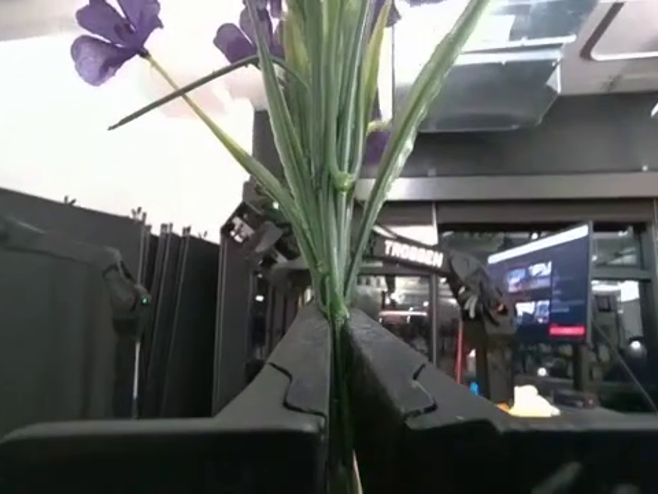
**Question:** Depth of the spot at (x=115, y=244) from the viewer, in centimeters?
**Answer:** 235.2 cm

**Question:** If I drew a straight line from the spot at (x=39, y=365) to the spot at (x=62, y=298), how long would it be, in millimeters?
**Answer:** 327 mm

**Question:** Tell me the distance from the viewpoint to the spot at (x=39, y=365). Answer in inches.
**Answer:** 77.4 in

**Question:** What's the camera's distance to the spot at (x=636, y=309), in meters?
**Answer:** 3.435 m

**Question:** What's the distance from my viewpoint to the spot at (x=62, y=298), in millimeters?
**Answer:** 2081 mm

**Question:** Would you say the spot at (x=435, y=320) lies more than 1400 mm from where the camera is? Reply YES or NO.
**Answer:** YES

